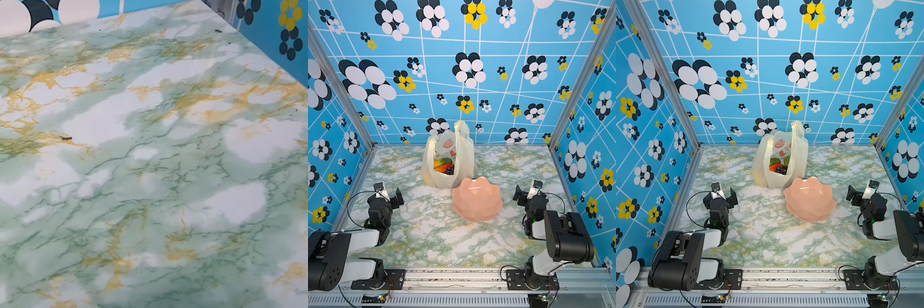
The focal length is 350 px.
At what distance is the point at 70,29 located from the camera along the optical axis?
1.286ft

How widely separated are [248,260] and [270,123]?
0.116m

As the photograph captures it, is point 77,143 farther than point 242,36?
No

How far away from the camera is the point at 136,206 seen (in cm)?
22.7

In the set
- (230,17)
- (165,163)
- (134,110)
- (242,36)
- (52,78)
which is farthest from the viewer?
(230,17)

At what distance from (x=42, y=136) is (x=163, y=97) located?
0.351 ft

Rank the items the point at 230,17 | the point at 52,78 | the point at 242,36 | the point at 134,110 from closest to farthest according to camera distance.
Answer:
the point at 134,110 → the point at 52,78 → the point at 242,36 → the point at 230,17

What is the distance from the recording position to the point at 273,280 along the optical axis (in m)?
0.204

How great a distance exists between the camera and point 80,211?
0.219m

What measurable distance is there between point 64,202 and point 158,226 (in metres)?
0.060

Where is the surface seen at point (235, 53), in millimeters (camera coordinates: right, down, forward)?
(69, -89, 361)

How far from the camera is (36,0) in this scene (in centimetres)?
41.1

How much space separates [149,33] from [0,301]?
30.1 cm

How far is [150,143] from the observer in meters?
0.267

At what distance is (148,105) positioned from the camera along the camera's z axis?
0.300 m

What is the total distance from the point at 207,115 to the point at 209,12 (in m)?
0.177

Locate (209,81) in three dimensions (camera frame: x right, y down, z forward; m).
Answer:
(0.043, -0.059, 0.327)

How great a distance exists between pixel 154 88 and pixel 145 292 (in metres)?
0.175

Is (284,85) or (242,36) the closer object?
(284,85)

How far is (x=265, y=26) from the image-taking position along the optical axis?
449 mm

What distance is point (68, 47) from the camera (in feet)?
1.193

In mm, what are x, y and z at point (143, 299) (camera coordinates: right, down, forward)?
(-7, 70, 186)
